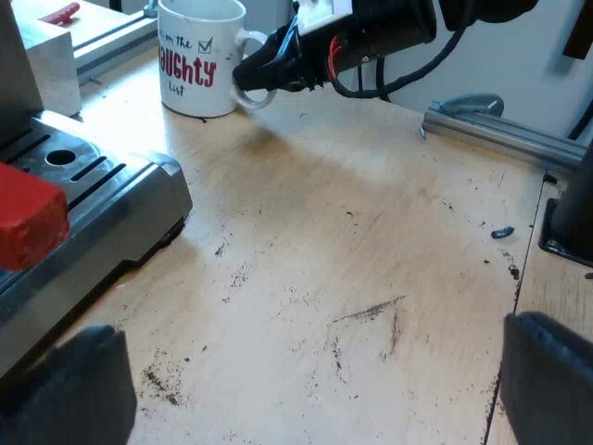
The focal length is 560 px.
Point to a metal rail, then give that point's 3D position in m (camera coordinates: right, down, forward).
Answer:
(519, 137), at (0.218, -0.100, 0.574)

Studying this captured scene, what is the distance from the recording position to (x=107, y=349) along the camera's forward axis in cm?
10.7

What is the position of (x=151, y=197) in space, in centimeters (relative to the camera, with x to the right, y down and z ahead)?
(-10.3, -2.6, 38.1)

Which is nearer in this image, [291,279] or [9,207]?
[9,207]

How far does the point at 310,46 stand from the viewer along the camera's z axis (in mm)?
444

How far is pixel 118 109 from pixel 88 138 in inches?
6.01

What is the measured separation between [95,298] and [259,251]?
0.120m

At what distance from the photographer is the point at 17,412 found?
83mm

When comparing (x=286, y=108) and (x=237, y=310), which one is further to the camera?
(x=286, y=108)

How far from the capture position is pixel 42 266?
312mm

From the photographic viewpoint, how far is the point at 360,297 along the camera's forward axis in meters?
0.405

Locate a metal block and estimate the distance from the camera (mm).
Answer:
(51, 65), 482 mm

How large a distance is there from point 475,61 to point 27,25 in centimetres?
109.9

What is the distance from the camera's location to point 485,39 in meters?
1.301

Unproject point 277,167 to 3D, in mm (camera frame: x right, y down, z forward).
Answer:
(-24, -64, 516)

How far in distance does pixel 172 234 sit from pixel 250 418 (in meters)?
0.157

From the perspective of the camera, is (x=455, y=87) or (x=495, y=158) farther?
(x=455, y=87)

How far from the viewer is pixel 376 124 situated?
602 mm

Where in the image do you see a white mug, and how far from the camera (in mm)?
(196, 57), 504 mm

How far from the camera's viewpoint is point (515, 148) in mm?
576
